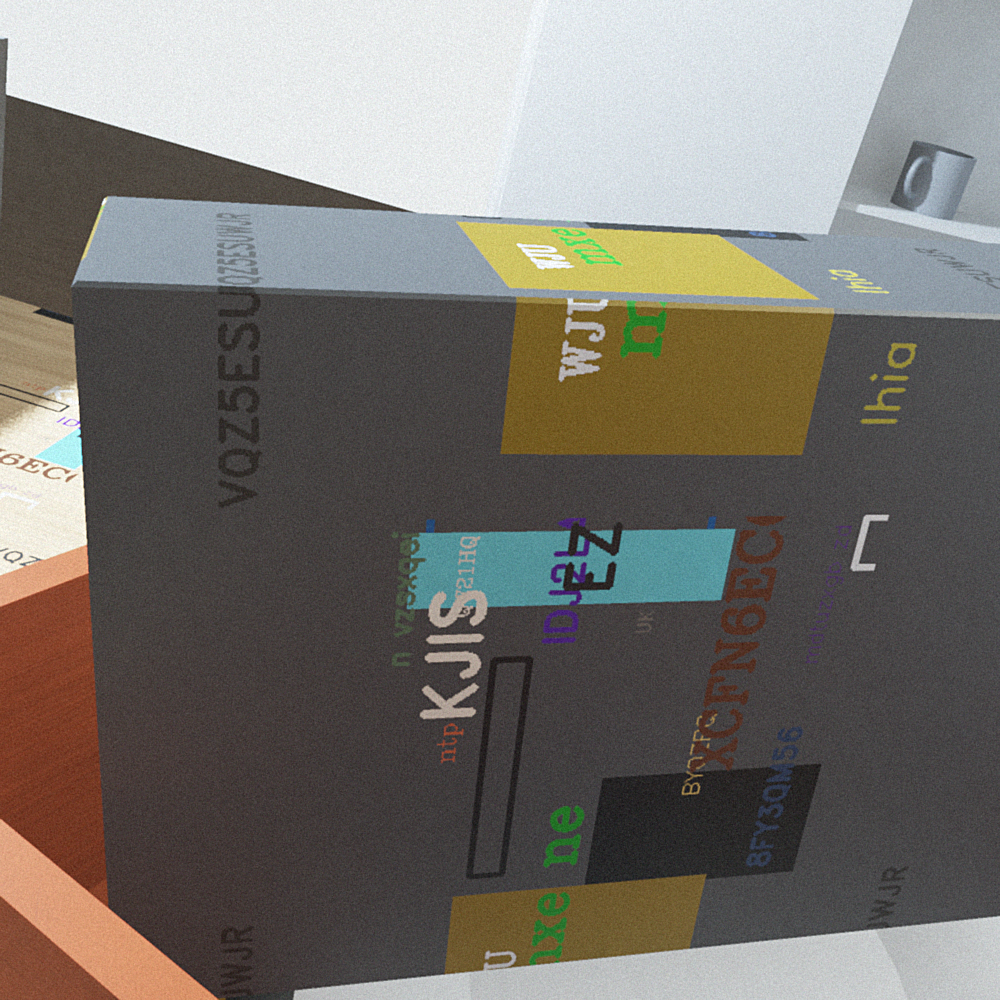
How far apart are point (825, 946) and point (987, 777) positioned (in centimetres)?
7.2

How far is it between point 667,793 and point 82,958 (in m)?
0.119

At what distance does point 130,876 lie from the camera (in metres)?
0.226

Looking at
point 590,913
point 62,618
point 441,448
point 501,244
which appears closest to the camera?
point 441,448

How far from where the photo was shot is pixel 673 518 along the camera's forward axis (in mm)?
217

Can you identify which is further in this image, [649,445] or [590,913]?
[590,913]

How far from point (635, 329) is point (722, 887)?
0.137m

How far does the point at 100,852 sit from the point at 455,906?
0.483ft

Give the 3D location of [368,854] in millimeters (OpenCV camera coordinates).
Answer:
(-27, 72, 237)

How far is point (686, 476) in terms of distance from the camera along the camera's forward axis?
0.214 meters

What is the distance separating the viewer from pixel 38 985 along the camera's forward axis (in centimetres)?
20.0

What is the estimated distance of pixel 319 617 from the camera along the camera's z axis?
0.210 m

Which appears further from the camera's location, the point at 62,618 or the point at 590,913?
the point at 62,618

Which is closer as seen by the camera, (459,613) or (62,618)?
(459,613)

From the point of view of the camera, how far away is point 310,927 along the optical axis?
0.242m

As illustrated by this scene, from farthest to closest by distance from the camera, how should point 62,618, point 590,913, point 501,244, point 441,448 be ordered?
point 62,618 → point 590,913 → point 501,244 → point 441,448

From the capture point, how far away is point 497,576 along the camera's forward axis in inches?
8.44

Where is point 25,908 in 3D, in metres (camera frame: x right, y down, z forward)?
(-0.081, 0.069, 0.198)

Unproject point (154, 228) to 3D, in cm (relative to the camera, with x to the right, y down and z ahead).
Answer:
(-6.2, -4.9, 20.9)

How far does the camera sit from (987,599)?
24.3 cm

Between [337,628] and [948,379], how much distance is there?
0.401 ft

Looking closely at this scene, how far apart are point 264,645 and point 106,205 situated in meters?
0.089

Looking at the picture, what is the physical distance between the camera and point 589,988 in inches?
11.32
